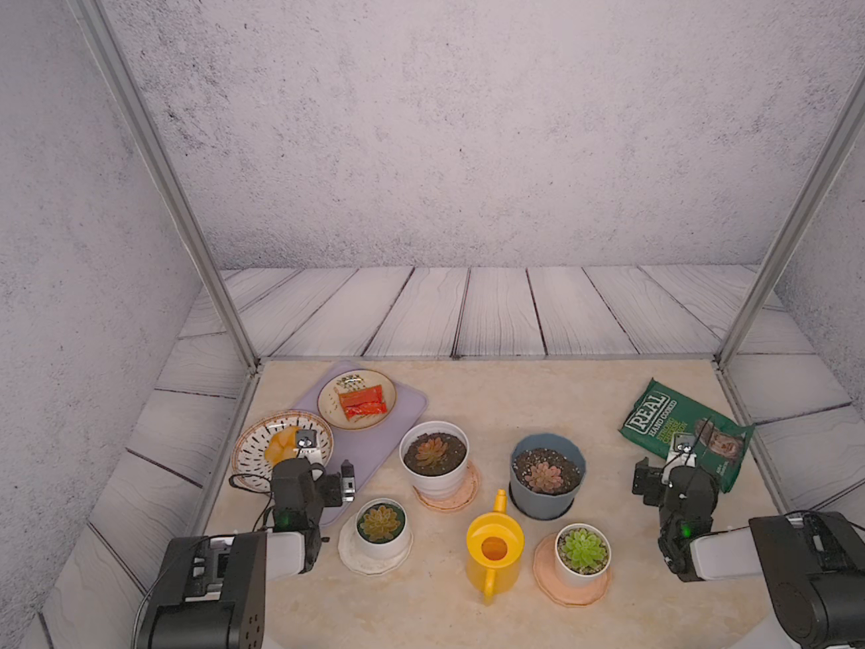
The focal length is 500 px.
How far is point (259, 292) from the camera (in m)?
1.13
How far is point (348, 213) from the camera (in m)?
0.99
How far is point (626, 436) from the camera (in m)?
1.07
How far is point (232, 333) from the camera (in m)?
1.18
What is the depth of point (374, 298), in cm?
114.2
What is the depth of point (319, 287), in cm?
111.9
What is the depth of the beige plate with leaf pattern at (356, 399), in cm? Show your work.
Edge pixels: (316, 399), (397, 399)
True size ≈ 18.4 cm
Size in pixels = 397 - 316 = 81 px
Depth = focal length × true size / size in pixels = 500 × 18.4 / 81 = 113.6 cm
